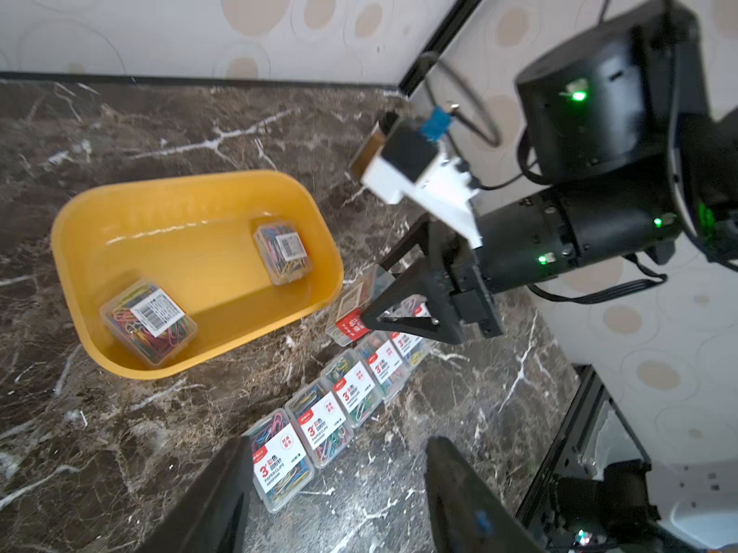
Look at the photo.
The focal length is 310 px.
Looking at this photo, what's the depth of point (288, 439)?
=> 29.3 centimetres
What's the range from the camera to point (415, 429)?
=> 41.0 centimetres
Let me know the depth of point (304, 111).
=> 52.0 centimetres
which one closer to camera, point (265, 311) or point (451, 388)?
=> point (265, 311)
